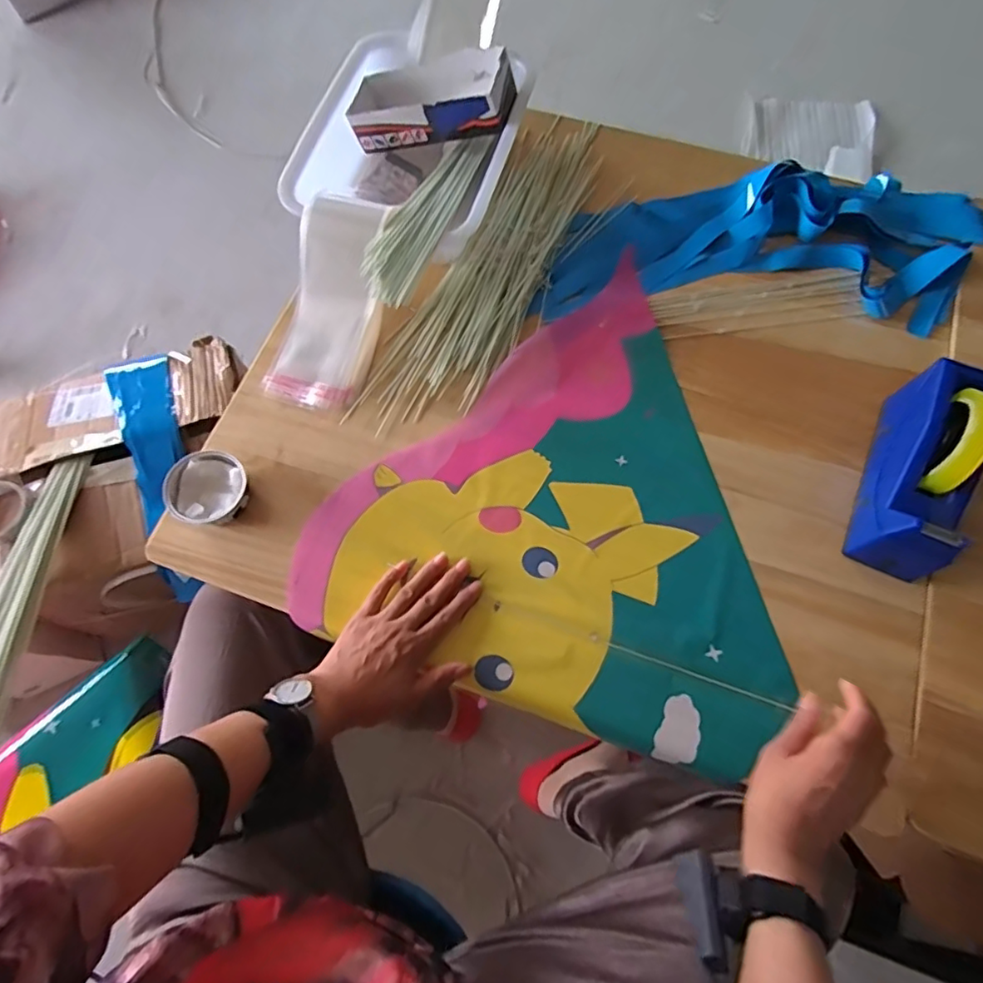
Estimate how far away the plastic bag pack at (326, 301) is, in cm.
68.0
